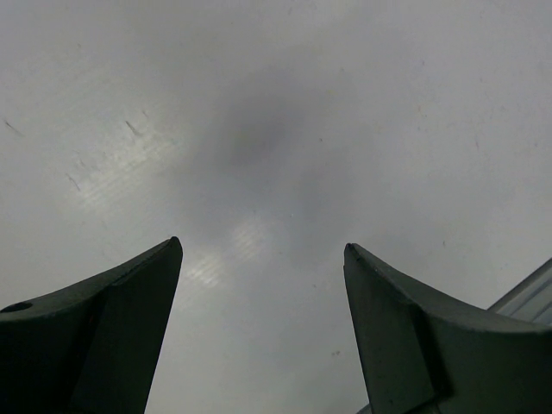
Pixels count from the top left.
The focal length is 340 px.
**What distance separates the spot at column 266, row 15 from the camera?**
~10.9 inches

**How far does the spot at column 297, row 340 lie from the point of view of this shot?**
~13.6 inches

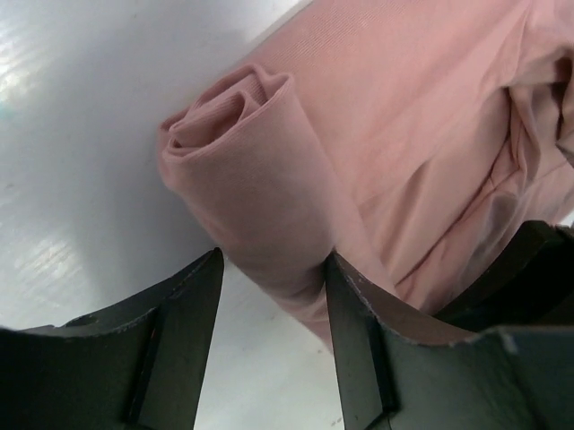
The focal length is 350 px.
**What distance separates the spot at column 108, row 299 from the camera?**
~5.4 inches

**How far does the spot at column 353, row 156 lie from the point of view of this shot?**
~6.0 inches

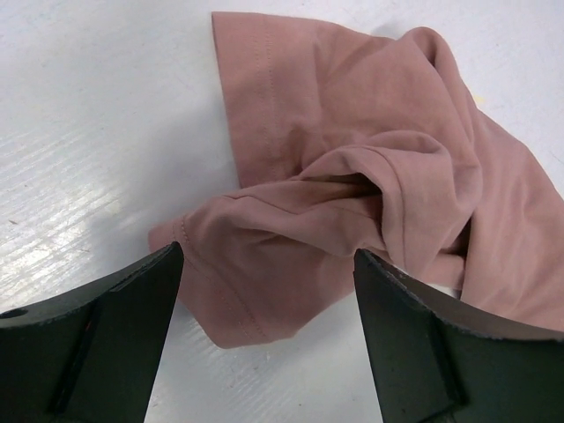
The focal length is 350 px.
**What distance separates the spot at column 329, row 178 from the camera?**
~6.3 inches

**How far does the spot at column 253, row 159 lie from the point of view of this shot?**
~7.3 inches

